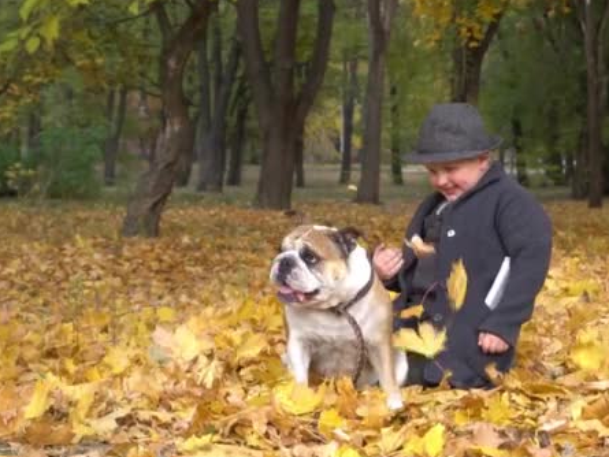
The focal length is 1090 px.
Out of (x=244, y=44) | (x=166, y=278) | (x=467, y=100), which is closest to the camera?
(x=166, y=278)

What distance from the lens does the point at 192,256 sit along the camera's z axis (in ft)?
44.9

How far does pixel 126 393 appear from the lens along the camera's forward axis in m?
4.77

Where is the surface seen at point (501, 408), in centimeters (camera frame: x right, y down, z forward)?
(76, 69, 418)

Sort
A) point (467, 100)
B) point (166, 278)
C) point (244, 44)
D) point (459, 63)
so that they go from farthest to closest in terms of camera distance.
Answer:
point (459, 63)
point (467, 100)
point (244, 44)
point (166, 278)

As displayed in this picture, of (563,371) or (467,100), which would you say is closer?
(563,371)

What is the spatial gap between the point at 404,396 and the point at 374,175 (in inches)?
969

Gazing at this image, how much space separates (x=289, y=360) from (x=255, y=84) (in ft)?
57.6

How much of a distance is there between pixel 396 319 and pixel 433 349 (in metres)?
0.50

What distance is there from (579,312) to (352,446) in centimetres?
296

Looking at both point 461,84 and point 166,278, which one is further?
point 461,84

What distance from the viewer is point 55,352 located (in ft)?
20.6

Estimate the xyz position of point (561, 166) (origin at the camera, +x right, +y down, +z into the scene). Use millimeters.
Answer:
(12499, -3027, 52784)

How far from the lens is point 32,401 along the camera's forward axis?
431 centimetres

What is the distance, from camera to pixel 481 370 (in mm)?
4840

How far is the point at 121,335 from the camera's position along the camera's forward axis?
693cm

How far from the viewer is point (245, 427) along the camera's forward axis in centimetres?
409

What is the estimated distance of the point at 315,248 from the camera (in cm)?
442

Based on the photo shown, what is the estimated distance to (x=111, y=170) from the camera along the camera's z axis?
49966 mm

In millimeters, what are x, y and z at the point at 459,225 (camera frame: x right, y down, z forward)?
(703, -16, 4957)

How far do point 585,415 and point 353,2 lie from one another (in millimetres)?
40301

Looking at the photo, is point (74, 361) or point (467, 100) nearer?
point (74, 361)

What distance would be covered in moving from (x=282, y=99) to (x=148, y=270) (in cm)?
1020
